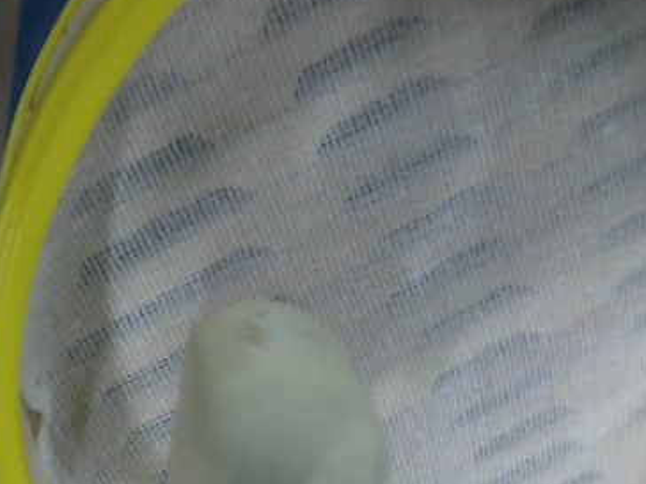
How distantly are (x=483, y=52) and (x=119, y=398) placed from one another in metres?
0.11

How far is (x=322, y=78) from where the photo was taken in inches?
6.75

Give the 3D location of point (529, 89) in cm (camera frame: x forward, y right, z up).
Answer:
(18.6, 4.4, 3.3)

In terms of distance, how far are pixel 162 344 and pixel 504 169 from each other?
0.09 m

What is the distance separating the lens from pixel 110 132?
0.16 m

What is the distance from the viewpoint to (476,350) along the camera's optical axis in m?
0.21

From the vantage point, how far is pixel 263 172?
0.579ft

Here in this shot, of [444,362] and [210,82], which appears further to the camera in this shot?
[444,362]

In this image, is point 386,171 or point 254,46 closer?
point 254,46

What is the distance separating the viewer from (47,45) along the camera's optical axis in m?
0.17

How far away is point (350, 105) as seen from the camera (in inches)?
6.92

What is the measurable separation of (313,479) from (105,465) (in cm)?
5.2

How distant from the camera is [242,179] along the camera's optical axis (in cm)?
17.5

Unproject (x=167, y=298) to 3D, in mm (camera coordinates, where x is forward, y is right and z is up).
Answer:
(182, -35, -13)

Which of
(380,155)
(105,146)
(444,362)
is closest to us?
(105,146)

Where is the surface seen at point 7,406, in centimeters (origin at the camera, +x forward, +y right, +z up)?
(14.8, -5.9, -3.1)

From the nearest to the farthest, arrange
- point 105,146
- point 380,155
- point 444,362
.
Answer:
point 105,146, point 380,155, point 444,362

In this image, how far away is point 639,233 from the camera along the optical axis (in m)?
0.21

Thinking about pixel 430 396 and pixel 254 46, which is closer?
pixel 254 46

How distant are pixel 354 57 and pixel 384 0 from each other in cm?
1.2

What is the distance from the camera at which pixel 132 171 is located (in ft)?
0.55

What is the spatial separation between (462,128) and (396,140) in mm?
15
